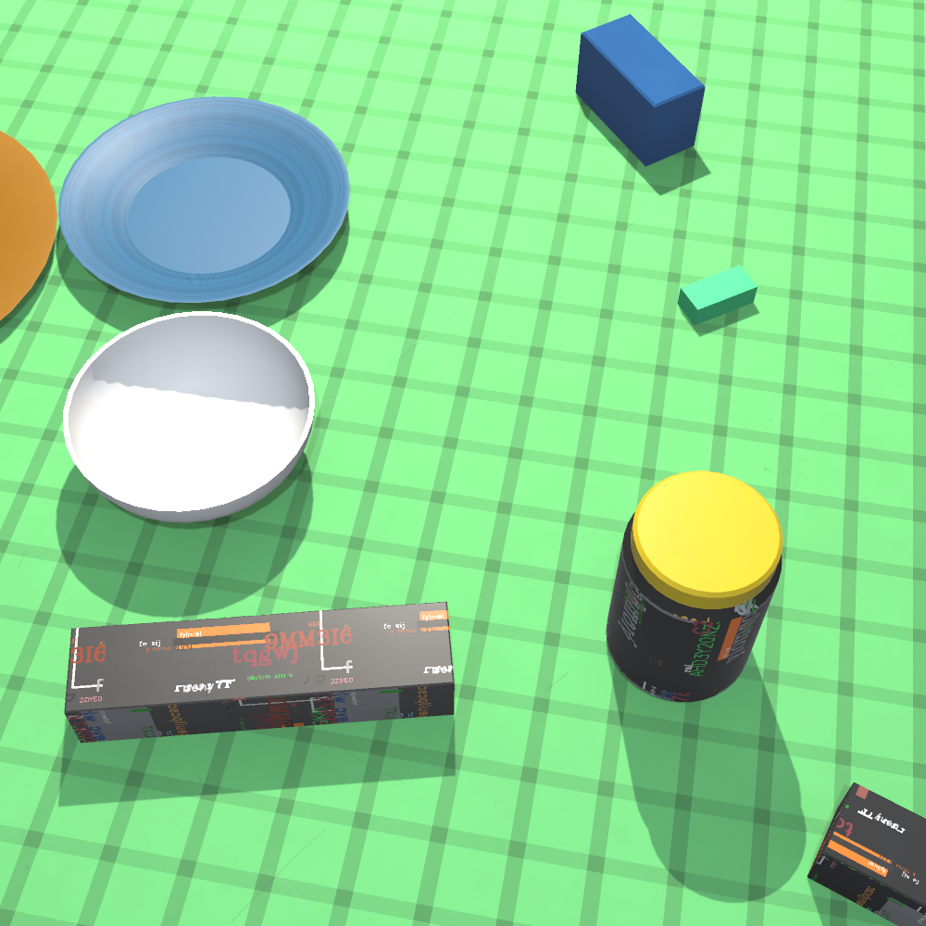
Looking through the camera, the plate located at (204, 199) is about 0.94 m away.
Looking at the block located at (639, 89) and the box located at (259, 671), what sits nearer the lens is the box.
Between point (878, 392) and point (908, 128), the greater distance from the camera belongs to point (908, 128).
